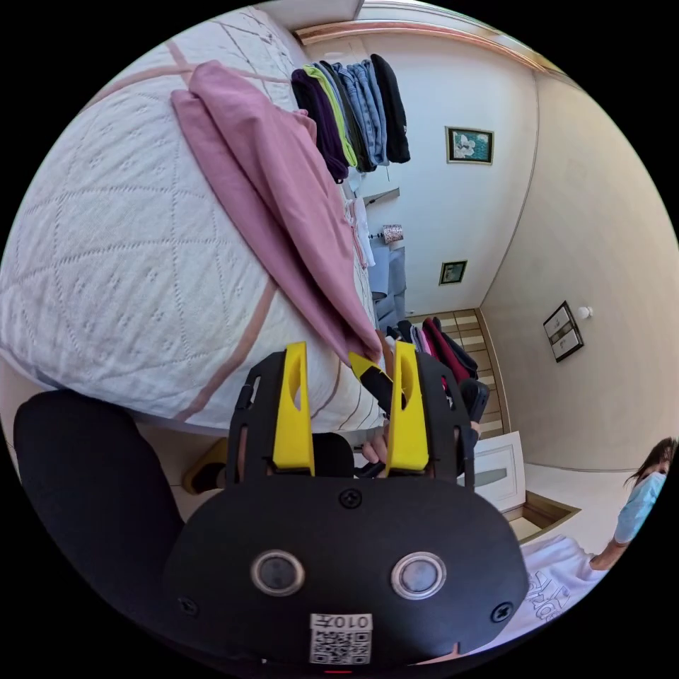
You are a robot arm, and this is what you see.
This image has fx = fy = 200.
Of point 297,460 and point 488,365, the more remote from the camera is point 488,365.
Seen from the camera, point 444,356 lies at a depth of 0.7 meters.
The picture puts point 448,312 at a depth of 3.8 meters.
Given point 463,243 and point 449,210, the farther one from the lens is point 463,243.
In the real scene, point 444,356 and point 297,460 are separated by 0.8 meters, point to point.
